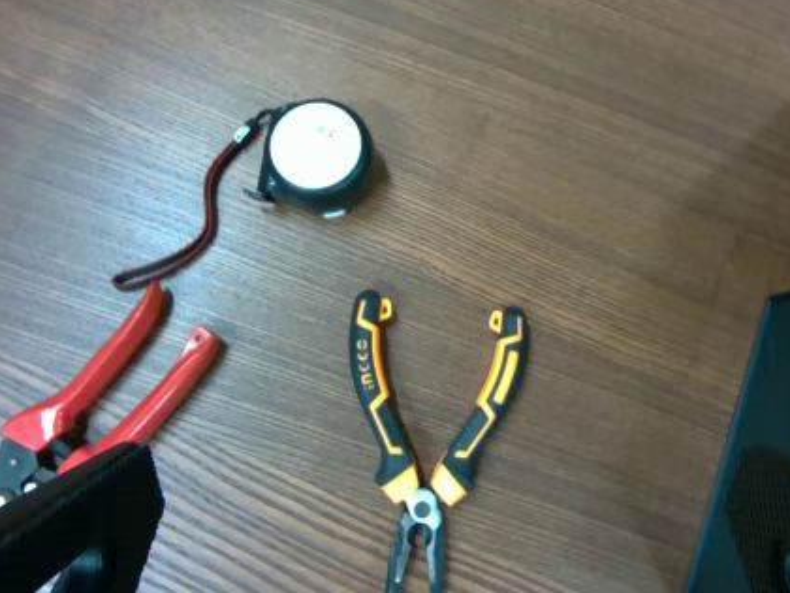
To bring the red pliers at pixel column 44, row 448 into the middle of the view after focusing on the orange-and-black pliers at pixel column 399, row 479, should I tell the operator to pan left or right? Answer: left
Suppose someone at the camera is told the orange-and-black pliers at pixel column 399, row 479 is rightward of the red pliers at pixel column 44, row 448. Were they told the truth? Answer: yes
